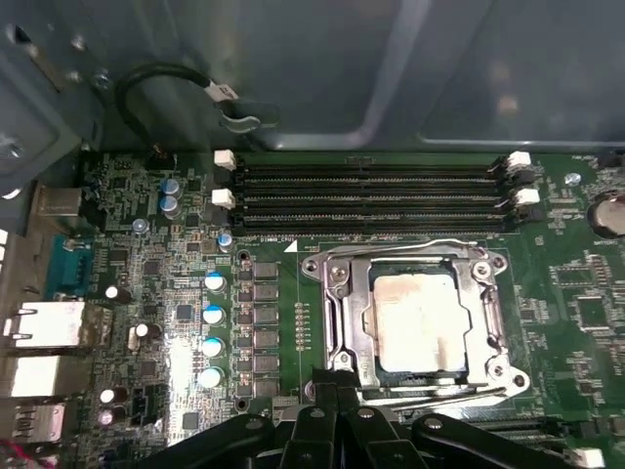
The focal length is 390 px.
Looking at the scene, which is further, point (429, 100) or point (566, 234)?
point (566, 234)

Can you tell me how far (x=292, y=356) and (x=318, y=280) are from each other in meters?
0.037

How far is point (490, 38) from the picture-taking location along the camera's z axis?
0.141 meters

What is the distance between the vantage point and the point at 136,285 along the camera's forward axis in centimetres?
18.1

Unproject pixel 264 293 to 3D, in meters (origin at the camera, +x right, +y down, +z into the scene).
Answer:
(-0.021, 0.024, 0.176)

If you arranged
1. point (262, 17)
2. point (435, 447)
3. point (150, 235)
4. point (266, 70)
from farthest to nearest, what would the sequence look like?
point (150, 235)
point (266, 70)
point (262, 17)
point (435, 447)

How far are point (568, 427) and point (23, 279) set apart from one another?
23.2cm

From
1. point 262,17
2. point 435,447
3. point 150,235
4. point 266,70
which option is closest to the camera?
point 435,447

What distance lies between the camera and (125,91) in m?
0.150

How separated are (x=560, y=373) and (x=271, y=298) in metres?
0.141

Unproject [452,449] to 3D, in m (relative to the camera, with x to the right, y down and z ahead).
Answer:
(0.037, 0.055, 0.101)

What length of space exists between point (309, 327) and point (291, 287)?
0.021m

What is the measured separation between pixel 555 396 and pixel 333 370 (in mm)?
106

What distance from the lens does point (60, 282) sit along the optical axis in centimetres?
16.8

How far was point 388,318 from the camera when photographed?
17.6 centimetres

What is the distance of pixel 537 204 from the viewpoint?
20.8 cm

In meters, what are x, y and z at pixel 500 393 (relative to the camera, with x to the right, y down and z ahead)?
(0.087, 0.070, 0.175)

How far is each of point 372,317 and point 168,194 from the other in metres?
0.113

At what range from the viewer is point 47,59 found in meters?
0.123

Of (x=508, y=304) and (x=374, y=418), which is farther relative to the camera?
(x=508, y=304)

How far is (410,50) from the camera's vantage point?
0.147 metres

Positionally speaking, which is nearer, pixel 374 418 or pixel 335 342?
pixel 374 418

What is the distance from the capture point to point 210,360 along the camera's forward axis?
173mm
